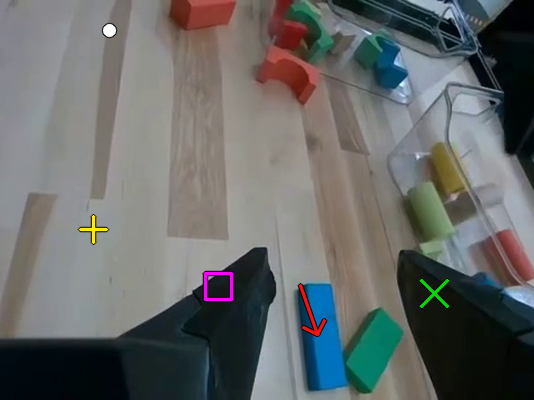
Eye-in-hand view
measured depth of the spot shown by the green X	7.9 centimeters
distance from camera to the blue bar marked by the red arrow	25.8 centimeters
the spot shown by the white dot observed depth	34.5 centimeters
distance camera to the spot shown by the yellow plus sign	25.3 centimeters
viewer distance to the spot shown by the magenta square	7.9 centimeters
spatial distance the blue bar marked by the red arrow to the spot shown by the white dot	32.4 centimeters
